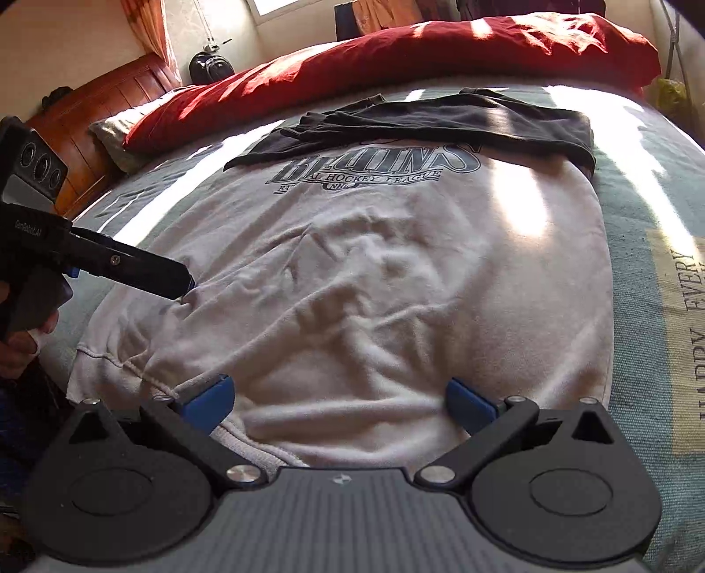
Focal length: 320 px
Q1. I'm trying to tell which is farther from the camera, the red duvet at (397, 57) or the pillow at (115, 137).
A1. pillow

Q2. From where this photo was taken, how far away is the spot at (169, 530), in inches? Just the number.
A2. 1.4

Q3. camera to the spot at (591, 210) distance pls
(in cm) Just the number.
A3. 16.8

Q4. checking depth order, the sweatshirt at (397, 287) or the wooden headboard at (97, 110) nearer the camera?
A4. sweatshirt

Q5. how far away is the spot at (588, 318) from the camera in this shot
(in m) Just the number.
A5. 0.129

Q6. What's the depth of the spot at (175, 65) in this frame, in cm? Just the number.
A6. 138.1

